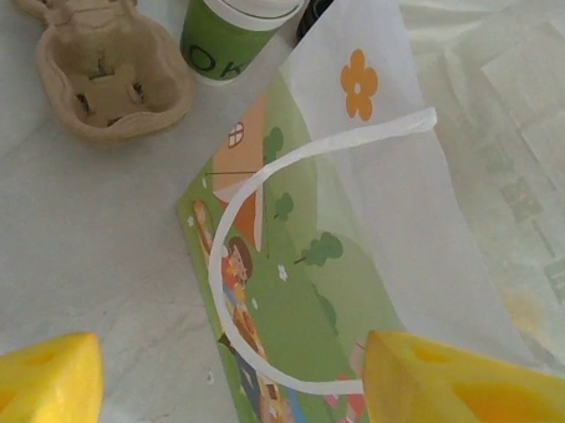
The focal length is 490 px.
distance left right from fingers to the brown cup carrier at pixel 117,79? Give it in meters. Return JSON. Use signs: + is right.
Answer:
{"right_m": -0.092}
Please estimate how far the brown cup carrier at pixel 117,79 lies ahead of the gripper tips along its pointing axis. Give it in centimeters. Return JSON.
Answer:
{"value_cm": 33.3}
